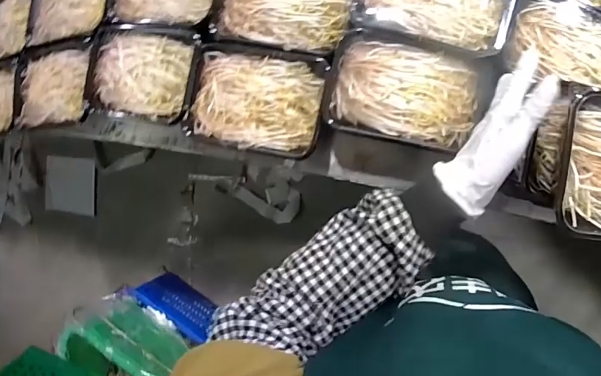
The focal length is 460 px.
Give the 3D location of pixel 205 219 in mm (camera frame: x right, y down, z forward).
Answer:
(-328, 100, 1542)

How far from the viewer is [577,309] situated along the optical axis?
1.205m

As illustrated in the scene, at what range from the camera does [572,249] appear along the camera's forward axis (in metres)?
1.195

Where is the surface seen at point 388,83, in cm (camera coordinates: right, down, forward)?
(9.6, -12.1, 50.8)

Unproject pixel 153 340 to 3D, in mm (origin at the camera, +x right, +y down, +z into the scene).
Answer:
(-420, 383, 1147)

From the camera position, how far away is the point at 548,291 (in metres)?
1.192

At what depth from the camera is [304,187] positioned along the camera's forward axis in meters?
1.439

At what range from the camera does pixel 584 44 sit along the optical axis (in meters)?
0.444

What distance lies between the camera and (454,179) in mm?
342

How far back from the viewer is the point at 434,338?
27.6 centimetres

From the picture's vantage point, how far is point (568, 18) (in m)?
0.448

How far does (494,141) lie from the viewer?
32.6cm
